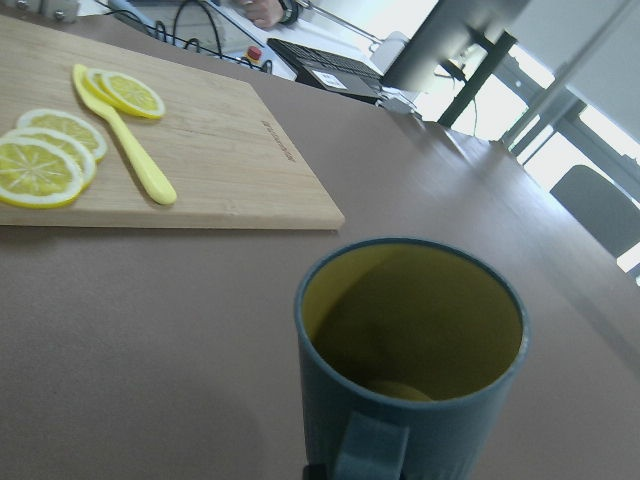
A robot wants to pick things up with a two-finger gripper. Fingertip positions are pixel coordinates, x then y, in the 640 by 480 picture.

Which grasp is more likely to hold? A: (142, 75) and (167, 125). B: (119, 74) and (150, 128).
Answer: B

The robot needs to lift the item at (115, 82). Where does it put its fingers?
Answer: [[88, 130], [147, 137]]

